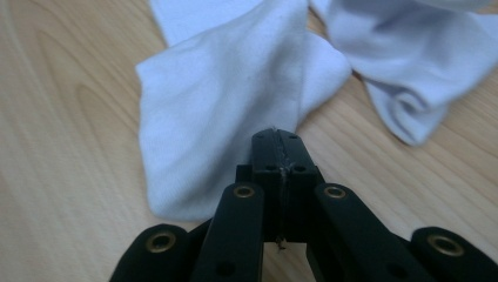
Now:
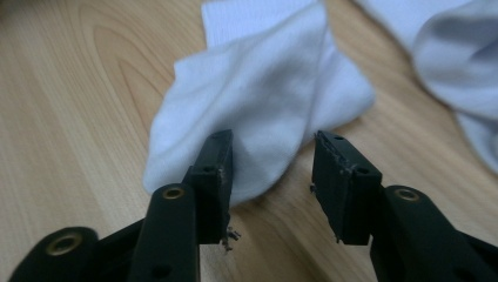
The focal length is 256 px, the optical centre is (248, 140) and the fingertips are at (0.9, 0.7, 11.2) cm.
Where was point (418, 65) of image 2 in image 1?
[332, 36]
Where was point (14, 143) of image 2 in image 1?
out of view
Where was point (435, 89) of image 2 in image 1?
[350, 61]
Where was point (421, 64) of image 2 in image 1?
[333, 35]
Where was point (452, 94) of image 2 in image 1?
[362, 64]
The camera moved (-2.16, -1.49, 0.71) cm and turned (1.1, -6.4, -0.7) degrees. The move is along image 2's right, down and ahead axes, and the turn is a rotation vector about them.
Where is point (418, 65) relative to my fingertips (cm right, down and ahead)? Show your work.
Same point in image 1: (332, 36)
Lens distortion: small
Corrected for the turn = (332, 36) rotated by (-1.1, 6.4, 0.7) degrees = (366, 38)
Shift in x = 366 - 418 = -52 px
Pixels from centre = 366 - 248 = 118 px
Depth = (focal length · move right - pixels from centre · move ahead) / shift = (256 · (-2.16) - 118 · 0.71) / (-52) = (-552.96 - 83.78) / (-52) = -636.74 / (-52) = 12.2 cm
Right of the camera = (x - centre x) · depth / focal length = (418 - 248) · 12.2 / 256 = 8.1 cm
Down from the camera = (y - centre y) · depth / focal length = (65 - 140) · 12.2 / 256 = -3.6 cm
Offset = (right, down, depth) - fingertips = (8.1, -3.6, 12.2) - (0.9, 0.7, 11.2) = (7.2, -4.3, 1.0) cm
Is that point where the fingertips would close? no
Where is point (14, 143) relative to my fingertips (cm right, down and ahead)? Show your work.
Same point in image 1: out of view, so can't triangulate
Estimated depth ≈ 13.4 cm
Right of the camera ≈ -12.4 cm
Down from the camera ≈ 0.2 cm
Offset = (right, down, depth) - fingertips = (-12.4, 0.2, 13.4) - (0.9, 0.7, 11.2) = (-13.3, -0.5, 2.2) cm
Is that point where the fingertips would close? no
